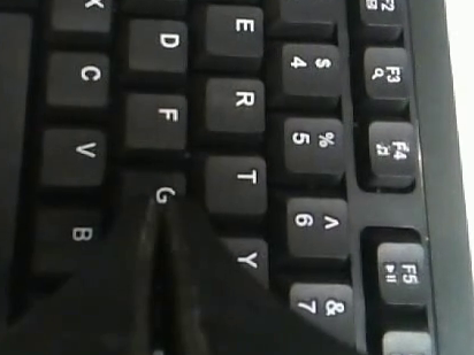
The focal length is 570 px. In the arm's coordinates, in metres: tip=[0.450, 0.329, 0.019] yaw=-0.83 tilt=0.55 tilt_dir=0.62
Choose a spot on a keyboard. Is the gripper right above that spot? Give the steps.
Keyboard: pixel (206, 28)
Spot straight below the gripper: (157, 263)
Offset right in the picture ~ 0.012 m
Offset up in the picture ~ 0.056 m
Picture right, in the arm's axes = (cos(yaw), sin(yaw)) = (cos(-0.83), sin(-0.83)) = (0.675, -0.738)
Picture up, in the arm's axes = (-sin(yaw), cos(yaw)) = (0.738, 0.675)
Move = offset right * picture right + offset up * picture up = 0.012 * (0.675, -0.738) + 0.056 * (0.738, 0.675) = (0.049, 0.029) m
Target = tip + move = (0.450, 0.329) + (0.049, 0.029) = (0.499, 0.358) m
Distance to move = sqrt(0.049**2 + 0.029**2) = 0.057 m
Lined up (within 0.02 m)? 0.057 >= 0.02, so no
